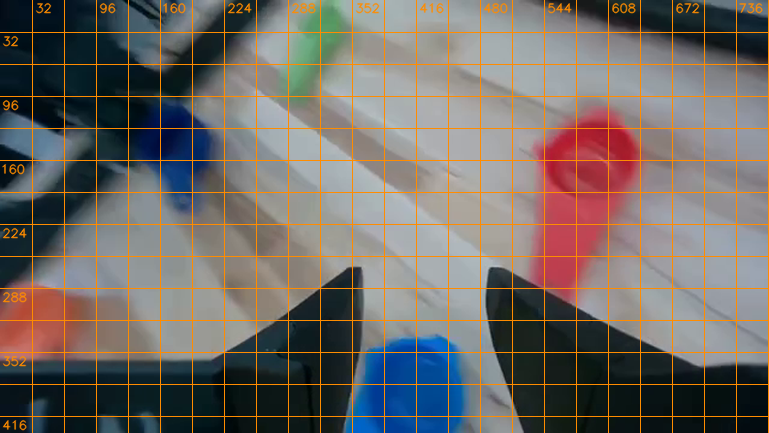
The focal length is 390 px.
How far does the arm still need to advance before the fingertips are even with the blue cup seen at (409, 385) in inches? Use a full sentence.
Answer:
To be level with the blue cup seen at (409, 385), the gripper must still advance 4.6 inches.
